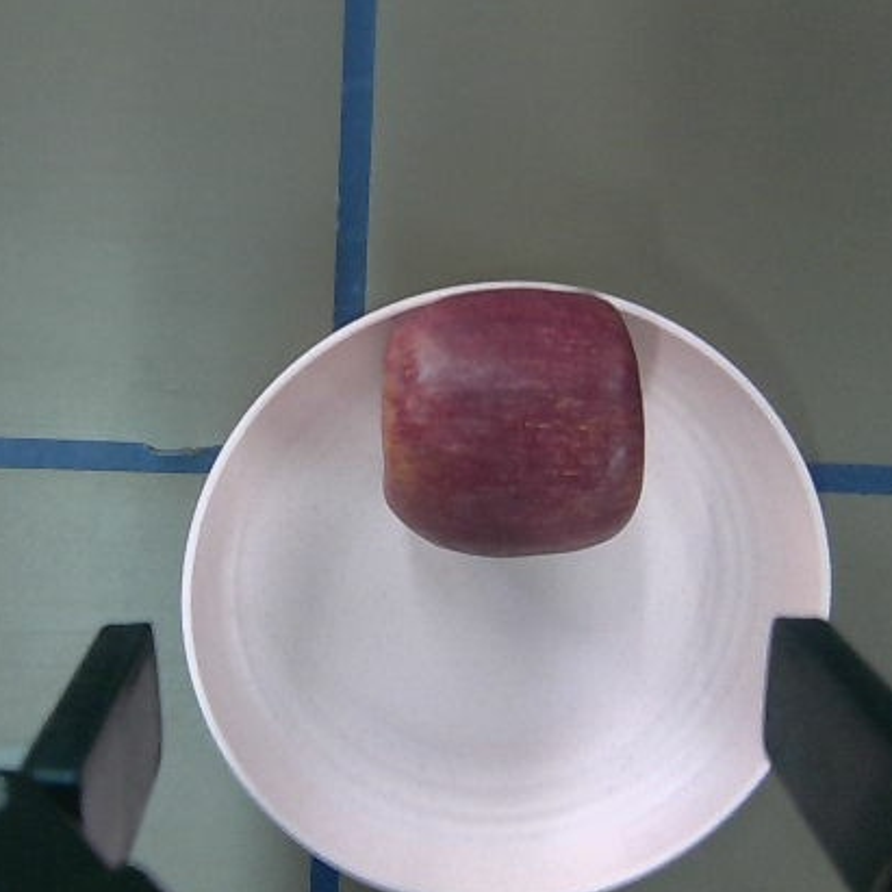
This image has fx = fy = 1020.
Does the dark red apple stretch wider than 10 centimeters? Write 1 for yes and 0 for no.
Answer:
0
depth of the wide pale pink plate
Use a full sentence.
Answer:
The wide pale pink plate appears at a camera distance of 33.5 centimeters.
